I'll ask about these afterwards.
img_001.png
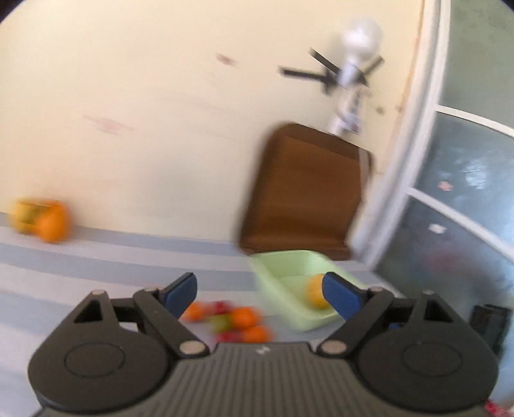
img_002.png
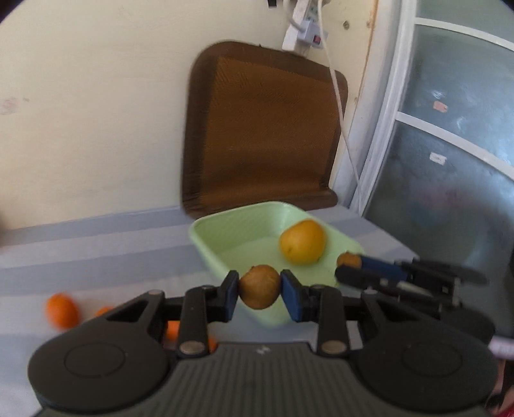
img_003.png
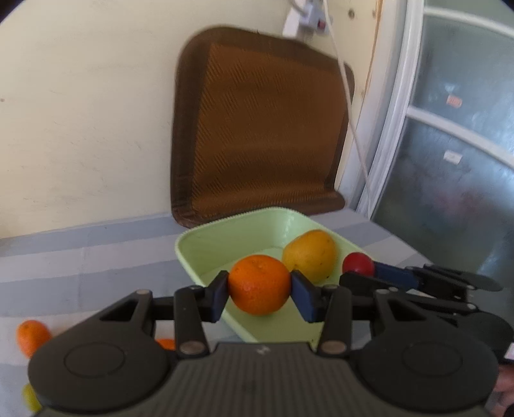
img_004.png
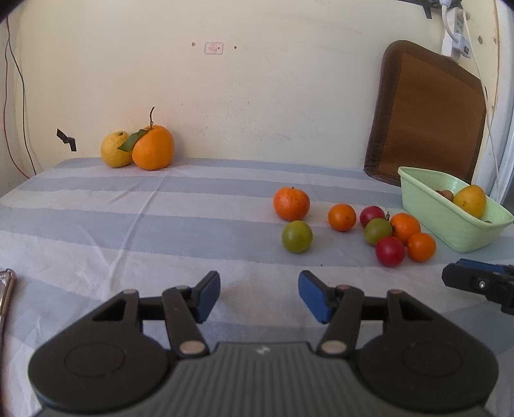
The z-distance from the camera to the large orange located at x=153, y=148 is 35.3 cm.
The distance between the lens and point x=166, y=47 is 33.4 cm.
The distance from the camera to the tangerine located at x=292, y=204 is 24.3 cm.
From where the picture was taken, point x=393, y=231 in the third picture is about 53.1 cm away.
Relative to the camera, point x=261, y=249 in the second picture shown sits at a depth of 35.0 cm.
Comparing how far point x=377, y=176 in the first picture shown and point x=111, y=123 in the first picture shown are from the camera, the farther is point x=377, y=176 in the first picture shown.
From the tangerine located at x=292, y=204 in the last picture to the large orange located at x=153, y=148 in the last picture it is 25.9 cm.
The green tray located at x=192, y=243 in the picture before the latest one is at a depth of 24.8 cm.
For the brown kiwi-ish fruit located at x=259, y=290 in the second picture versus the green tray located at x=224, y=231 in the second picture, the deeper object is the green tray.
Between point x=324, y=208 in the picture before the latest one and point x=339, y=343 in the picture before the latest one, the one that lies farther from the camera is point x=324, y=208 in the picture before the latest one.
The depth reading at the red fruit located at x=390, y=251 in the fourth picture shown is 19.0 cm.
